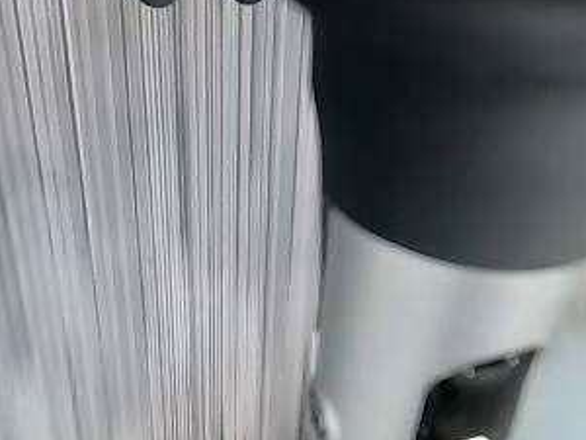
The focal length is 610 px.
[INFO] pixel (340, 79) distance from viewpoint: 3 inches
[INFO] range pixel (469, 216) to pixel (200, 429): 23 inches
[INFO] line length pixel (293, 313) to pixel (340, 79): 22 inches
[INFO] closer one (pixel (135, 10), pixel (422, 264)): pixel (422, 264)
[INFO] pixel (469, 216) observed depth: 3 inches
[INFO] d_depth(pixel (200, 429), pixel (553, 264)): 21 inches
